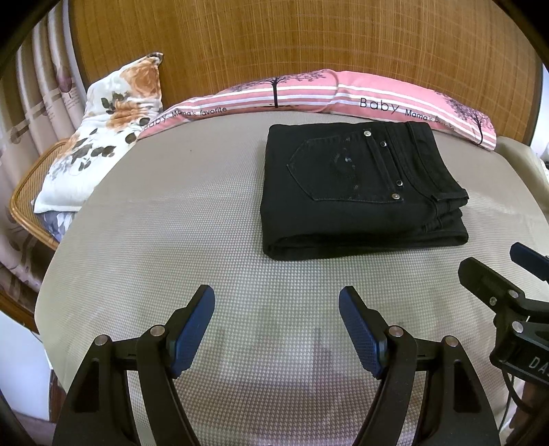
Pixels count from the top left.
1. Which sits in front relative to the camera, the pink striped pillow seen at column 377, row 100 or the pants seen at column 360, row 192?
The pants.
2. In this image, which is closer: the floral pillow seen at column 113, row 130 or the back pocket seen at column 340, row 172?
The back pocket.
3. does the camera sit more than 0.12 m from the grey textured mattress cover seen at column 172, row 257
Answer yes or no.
Yes.
